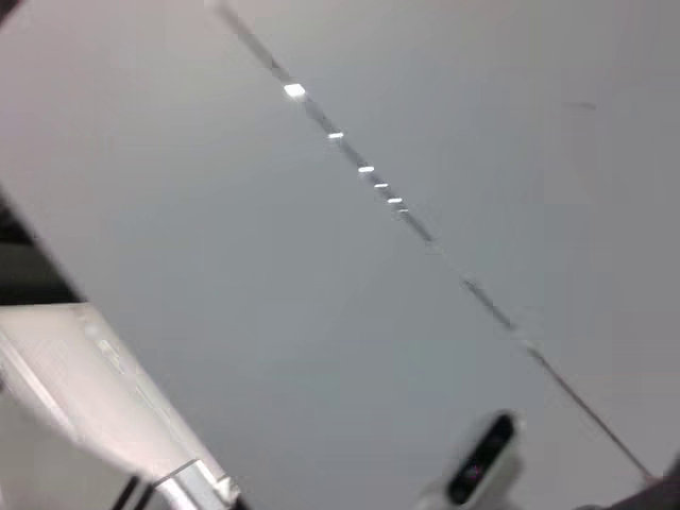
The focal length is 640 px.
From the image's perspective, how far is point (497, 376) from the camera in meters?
0.771

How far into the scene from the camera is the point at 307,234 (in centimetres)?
81.6

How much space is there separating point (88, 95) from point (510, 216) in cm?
58.5

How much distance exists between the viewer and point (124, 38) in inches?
34.56

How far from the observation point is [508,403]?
2.520ft

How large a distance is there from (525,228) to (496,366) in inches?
6.59

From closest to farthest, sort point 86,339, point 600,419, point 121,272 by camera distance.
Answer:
point 600,419
point 121,272
point 86,339

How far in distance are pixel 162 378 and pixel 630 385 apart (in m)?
0.575

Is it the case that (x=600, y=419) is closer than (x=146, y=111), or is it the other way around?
(x=600, y=419)

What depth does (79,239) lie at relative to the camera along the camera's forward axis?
34.69 inches

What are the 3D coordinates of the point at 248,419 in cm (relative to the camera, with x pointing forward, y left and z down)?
(82.0, 12.6, 20.7)

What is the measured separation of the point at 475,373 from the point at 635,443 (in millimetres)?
193

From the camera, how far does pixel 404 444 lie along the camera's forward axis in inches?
30.96

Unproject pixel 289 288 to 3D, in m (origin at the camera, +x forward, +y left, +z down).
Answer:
(0.817, 0.073, 0.041)

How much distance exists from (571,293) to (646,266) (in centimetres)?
8.8

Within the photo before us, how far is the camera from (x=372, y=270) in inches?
31.48

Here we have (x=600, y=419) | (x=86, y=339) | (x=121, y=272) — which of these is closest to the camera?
(x=600, y=419)

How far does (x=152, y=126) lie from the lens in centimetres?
86.3

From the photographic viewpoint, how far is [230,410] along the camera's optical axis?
2.707 ft

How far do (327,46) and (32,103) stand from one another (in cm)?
42.7

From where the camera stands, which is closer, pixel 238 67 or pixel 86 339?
pixel 238 67

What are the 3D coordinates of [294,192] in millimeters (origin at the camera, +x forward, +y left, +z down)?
(820, 67, -81)
